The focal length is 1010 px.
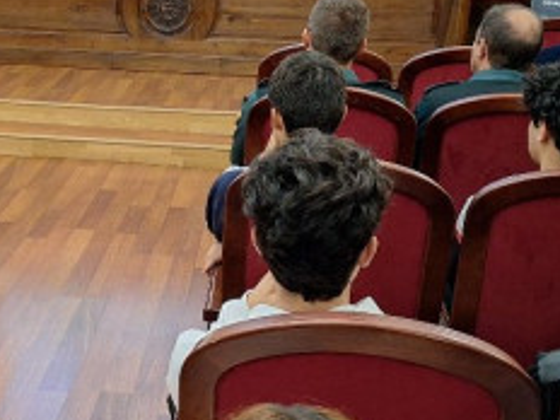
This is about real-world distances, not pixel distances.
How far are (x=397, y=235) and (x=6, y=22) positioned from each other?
505 cm

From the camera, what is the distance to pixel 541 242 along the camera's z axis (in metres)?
1.99

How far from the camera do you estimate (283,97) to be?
2.14 metres

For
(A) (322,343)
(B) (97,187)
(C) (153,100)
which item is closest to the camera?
(A) (322,343)

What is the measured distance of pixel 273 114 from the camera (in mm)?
2205

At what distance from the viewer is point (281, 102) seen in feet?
7.02

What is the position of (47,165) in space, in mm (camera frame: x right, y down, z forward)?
(-1146, -217, 4892)

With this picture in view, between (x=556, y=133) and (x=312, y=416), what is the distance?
1734mm

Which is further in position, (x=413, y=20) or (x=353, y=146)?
(x=413, y=20)

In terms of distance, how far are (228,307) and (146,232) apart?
243cm

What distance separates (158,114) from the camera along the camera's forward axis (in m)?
5.40

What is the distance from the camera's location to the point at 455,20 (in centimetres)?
663

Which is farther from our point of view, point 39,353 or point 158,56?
point 158,56

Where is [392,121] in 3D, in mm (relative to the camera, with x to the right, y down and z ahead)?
(274, -225, 2639)

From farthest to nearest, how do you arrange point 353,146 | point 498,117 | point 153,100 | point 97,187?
point 153,100
point 97,187
point 498,117
point 353,146

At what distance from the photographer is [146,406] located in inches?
106

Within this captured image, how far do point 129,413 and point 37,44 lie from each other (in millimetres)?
4404

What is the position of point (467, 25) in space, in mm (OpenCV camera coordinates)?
(1219, -1241, 7033)

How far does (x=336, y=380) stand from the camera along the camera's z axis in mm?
1273

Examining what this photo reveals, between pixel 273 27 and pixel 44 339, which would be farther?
pixel 273 27

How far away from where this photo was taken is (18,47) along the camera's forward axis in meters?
6.56

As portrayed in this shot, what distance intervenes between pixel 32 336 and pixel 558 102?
166 centimetres

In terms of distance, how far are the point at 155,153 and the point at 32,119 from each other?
0.79 m
